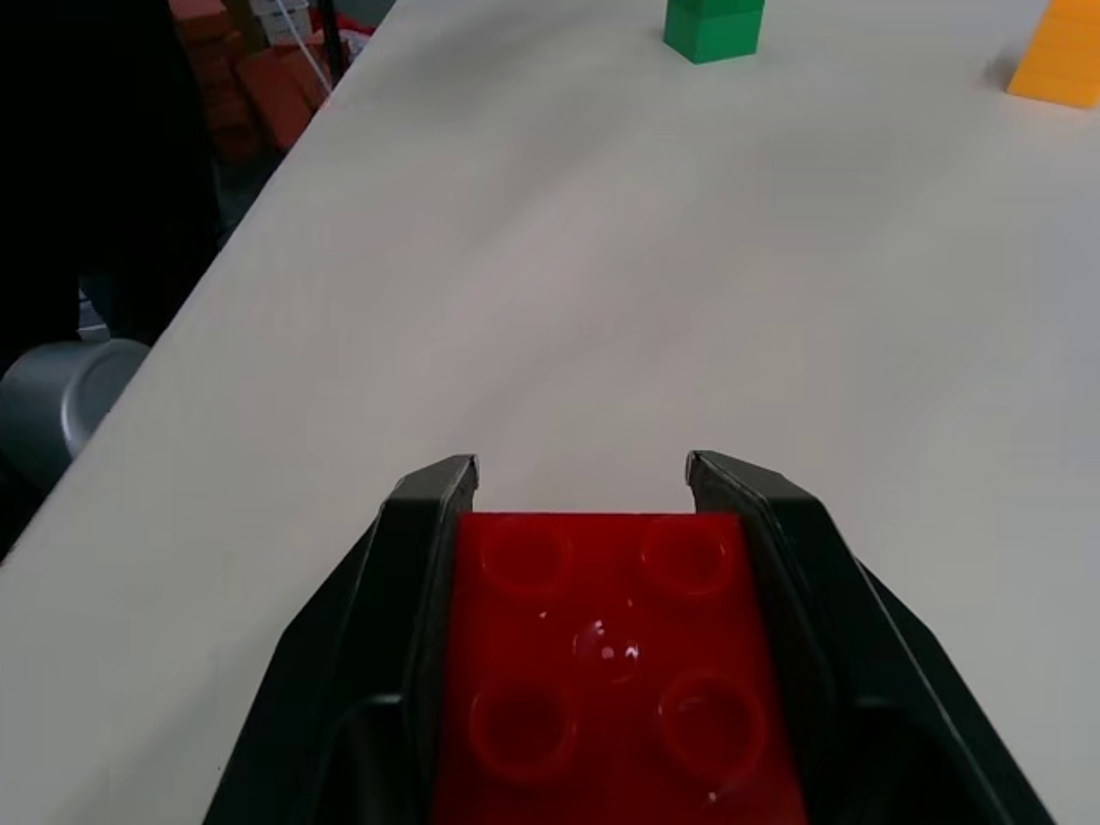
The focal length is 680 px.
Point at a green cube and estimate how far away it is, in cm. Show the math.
Location: (705, 38)
Opposite edges: (666, 29), (756, 40)
Span in the image = sqrt((756 - 666)**2 + (40 - 29)**2) = 91 px
True span ~ 4.1 cm
Distance from the camera = focal length * true span / span in the image = 680 * 4.1 / 91 = 30.6 cm
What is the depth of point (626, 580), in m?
0.072
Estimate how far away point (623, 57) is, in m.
0.311
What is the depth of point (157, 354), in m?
0.181
